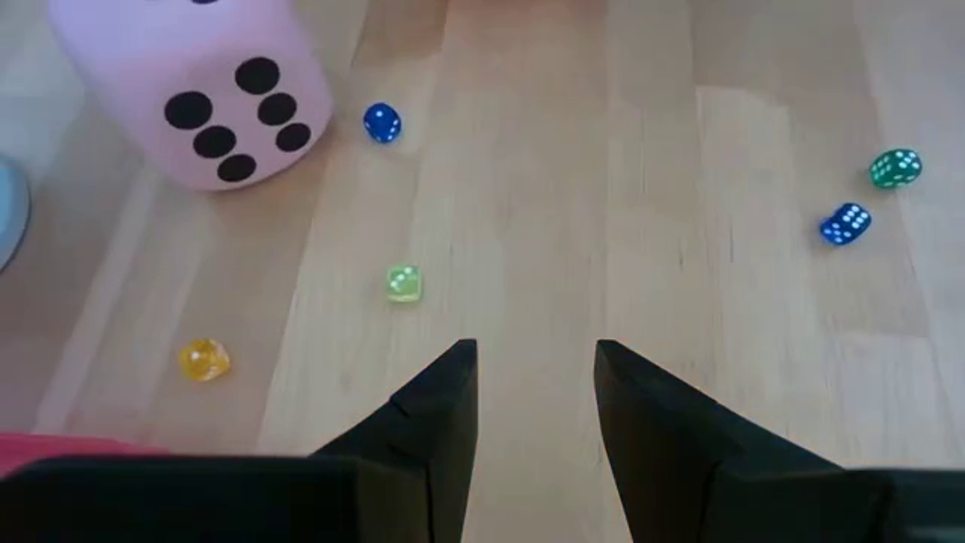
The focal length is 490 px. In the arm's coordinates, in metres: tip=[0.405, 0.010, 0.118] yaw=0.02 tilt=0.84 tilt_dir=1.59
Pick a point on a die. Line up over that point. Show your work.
Die: pixel (199, 68)
Going straight down, the gripper lands at: (514, 440)
Offset right in the image ≈ -0.112 m
Offset up in the image ≈ 0.111 m
Image right, in the arm's axes = (cos(yaw), sin(yaw)) = (cos(0.02), sin(0.02)) = (1.000, 0.020)
Image up, in the arm's axes = (-sin(yaw), cos(yaw)) = (-0.020, 1.000)
Move = offset right × image right + offset up × image up = -0.112 × (1.000, 0.020) + 0.111 × (-0.020, 1.000) = (-0.114, 0.109) m
Target = tip + move = (0.405, 0.010) + (-0.114, 0.109) = (0.291, 0.119) m
Length of the move = √((-0.114)² + 0.109²) = 0.158 m
Lined up already (within 0.02 m)? 0.158 ≥ 0.02, so no
